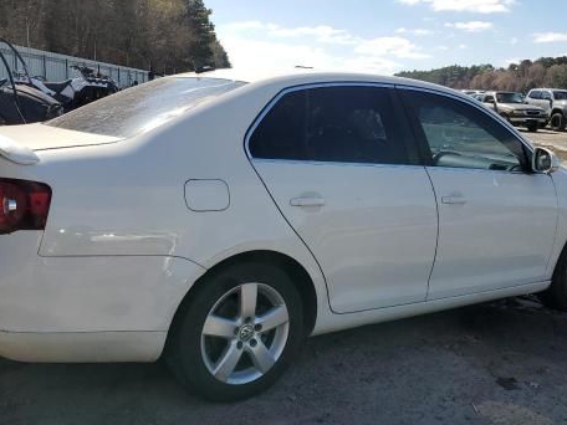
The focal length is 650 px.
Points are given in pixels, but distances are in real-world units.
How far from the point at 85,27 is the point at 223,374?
49.4 meters

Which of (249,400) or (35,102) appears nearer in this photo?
(249,400)

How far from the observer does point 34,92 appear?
39.3 feet

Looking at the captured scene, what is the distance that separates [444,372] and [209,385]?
154 cm

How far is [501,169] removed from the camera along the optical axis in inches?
173

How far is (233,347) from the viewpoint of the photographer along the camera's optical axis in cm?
324

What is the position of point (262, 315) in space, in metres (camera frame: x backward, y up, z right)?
(-3.33, -0.53, -0.11)

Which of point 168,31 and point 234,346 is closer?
point 234,346

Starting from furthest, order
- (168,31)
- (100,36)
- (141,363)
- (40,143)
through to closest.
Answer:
(168,31) > (100,36) > (141,363) > (40,143)

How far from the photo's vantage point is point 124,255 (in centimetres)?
282

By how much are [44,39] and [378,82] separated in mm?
42917

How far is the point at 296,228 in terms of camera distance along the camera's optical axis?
130 inches

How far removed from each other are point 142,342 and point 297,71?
1745 mm

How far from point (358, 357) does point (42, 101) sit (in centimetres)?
953

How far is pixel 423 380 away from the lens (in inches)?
149

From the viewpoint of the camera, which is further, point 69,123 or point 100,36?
point 100,36

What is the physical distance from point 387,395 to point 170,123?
188 centimetres

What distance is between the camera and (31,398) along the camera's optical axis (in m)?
3.25

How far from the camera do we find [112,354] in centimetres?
297

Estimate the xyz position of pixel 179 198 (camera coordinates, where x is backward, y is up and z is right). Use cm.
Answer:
(-294, 6, -47)

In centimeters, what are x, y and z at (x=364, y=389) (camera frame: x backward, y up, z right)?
(-363, -100, 46)

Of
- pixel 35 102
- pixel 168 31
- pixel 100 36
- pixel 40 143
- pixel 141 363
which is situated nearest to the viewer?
pixel 40 143

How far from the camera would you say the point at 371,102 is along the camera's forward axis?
152 inches
